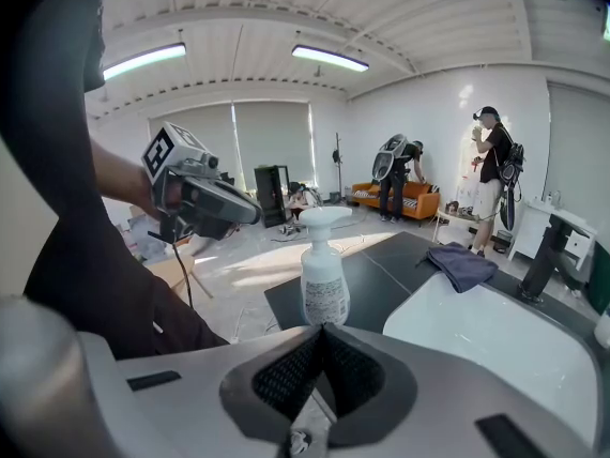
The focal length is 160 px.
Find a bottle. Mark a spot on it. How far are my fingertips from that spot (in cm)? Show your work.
Where the fingertips would meet: at (316, 318), depth ≈ 10.7 cm
Bottle: at (324, 268), depth ≈ 16.8 cm
Forward = object depth - fingertip depth = 16.8 - 10.7 = 6.1 cm
Right of the fingertips ≈ 0.5 cm
Down from the fingertips ≈ -2.6 cm
Total distance = √(forward² + right² + down²) = √(6.1² + 0.5² + (-2.6)²) = 6.6 cm
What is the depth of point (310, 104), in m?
3.002
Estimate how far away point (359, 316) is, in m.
0.246
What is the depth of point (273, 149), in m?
3.077
